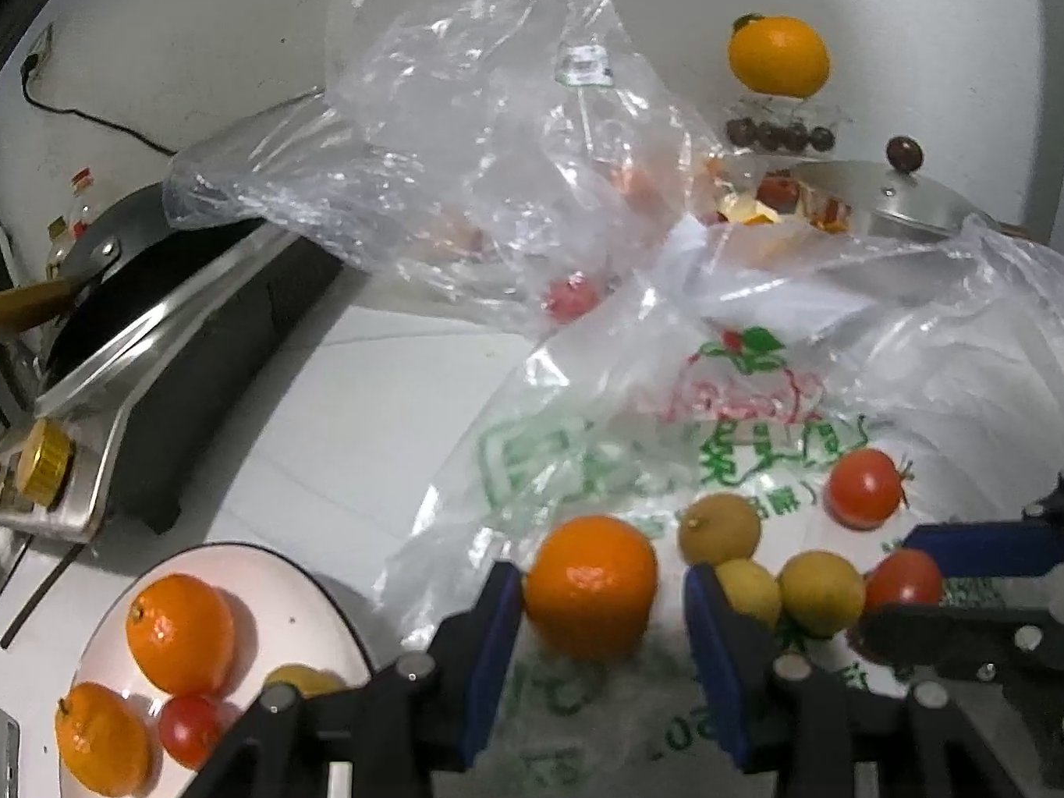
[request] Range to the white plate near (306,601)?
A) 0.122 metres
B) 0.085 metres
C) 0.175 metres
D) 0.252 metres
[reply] A) 0.122 metres
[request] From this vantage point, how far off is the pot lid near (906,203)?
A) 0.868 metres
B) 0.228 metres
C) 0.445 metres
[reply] B) 0.228 metres
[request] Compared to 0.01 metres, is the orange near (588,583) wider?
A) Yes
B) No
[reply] A) Yes
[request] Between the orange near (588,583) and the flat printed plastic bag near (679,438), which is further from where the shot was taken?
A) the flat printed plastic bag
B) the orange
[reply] A) the flat printed plastic bag
